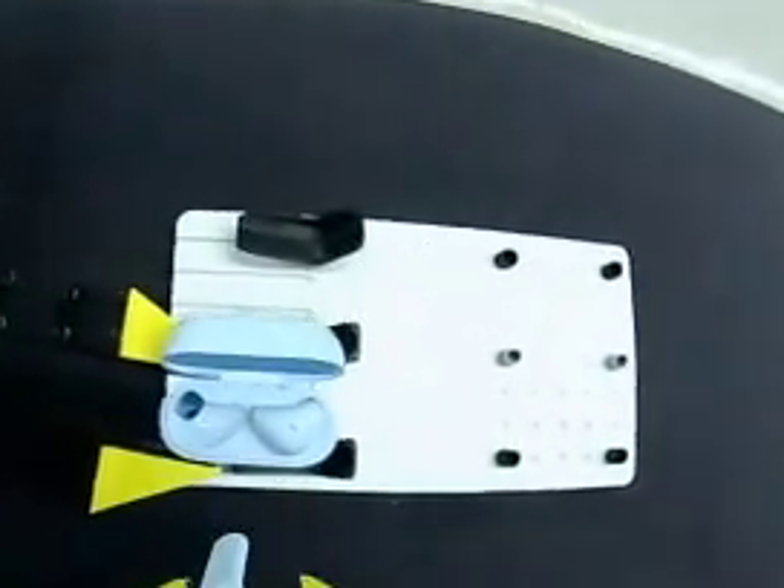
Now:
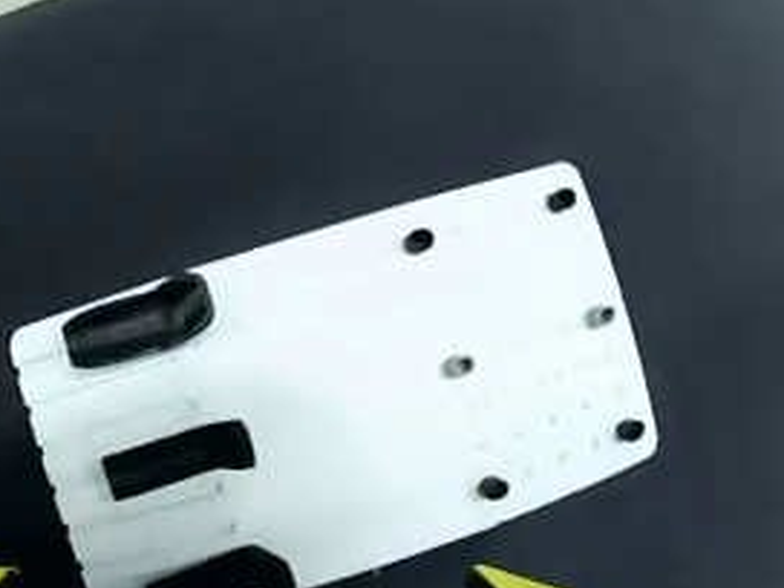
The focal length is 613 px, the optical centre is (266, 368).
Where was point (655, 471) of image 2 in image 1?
[624, 500]
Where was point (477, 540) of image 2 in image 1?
[484, 498]
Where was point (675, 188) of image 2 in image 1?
[694, 297]
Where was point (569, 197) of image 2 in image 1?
[617, 270]
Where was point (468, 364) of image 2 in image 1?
[515, 357]
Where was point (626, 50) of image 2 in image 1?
[688, 187]
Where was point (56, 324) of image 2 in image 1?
[229, 217]
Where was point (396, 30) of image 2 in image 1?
[530, 112]
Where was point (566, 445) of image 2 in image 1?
[567, 448]
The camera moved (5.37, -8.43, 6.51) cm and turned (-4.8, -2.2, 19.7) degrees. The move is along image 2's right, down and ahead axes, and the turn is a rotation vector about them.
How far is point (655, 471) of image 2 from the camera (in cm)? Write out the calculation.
Match in image 1: (624, 500)
Lens distortion: too large to triangulate
Estimated depth ≈ 27.6 cm
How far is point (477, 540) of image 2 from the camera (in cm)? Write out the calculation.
Match in image 1: (484, 498)
Lens distortion: too large to triangulate
Estimated depth ≈ 27.6 cm
